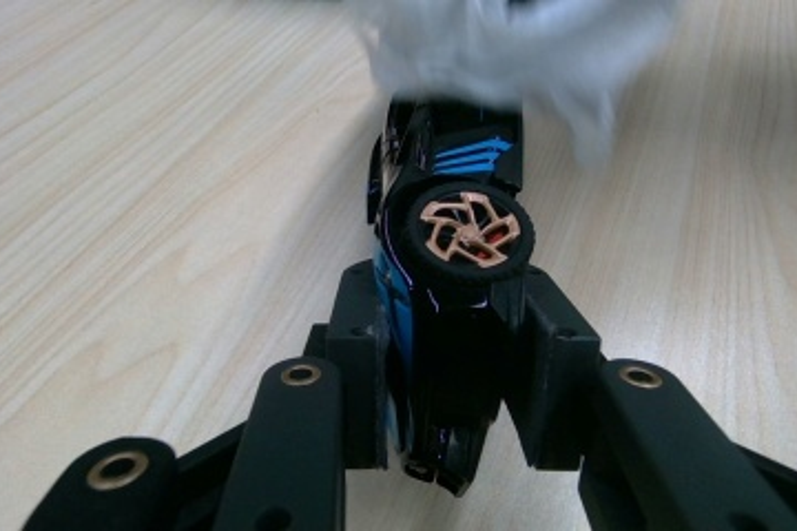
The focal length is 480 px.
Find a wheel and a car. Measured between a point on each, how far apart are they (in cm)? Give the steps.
Wheel: pixel (468, 240), depth ≈ 7.4 cm
Car: pixel (448, 220), depth ≈ 7.5 cm
Gap in the image plane ≈ 0.4 cm
Depth gap = 7.5 - 7.4 = 0.1 cm
Distance = sqrt(gap in the image plane^2 + depth gap^2) = sqrt(0.4^2 + 0.1^2) = 0.4 cm
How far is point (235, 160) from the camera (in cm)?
19.0
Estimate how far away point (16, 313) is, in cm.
15.1
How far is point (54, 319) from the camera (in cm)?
15.0
